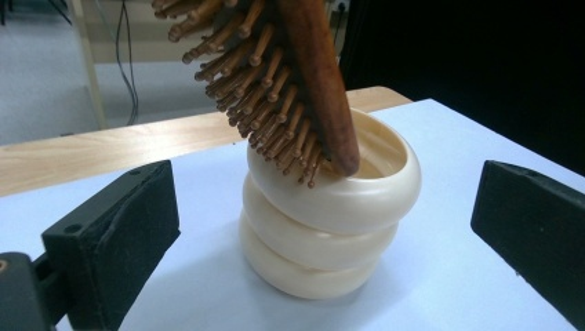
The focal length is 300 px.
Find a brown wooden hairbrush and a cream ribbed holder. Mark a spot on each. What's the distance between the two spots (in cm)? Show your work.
Brown wooden hairbrush: pixel (273, 76), depth: about 8.9 cm
Cream ribbed holder: pixel (318, 232), depth: about 16.1 cm
Difference in the image plane: about 6.5 cm
Depth difference = 16.1 - 8.9 = 7.2 cm
Distance = sqrt(difference in the image plane^2 + depth difference^2) = sqrt(6.5^2 + 7.2^2) = 9.7 cm
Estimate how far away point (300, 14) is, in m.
0.075
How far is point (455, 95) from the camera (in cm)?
100.8
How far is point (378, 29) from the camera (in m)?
1.203
